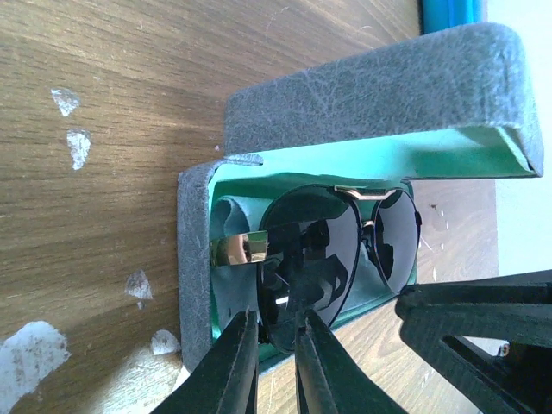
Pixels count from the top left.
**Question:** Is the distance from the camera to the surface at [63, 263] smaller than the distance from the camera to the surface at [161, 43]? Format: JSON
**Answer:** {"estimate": true}

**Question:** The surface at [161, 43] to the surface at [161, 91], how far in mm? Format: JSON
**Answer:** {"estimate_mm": 14}

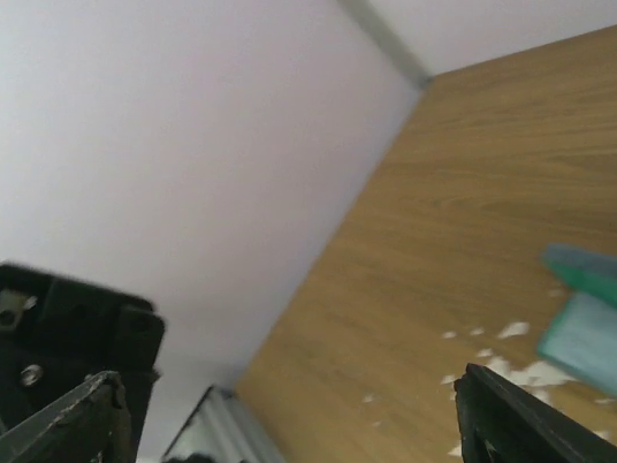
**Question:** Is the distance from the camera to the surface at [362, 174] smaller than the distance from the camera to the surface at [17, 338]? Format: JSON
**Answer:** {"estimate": false}

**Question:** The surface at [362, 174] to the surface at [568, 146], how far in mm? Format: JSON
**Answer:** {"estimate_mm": 403}

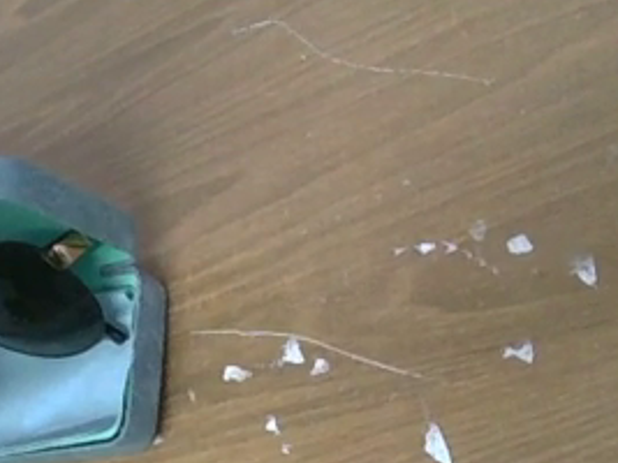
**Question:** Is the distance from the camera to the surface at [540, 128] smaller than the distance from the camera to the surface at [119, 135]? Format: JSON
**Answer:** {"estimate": true}

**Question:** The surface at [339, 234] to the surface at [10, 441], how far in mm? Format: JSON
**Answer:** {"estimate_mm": 161}

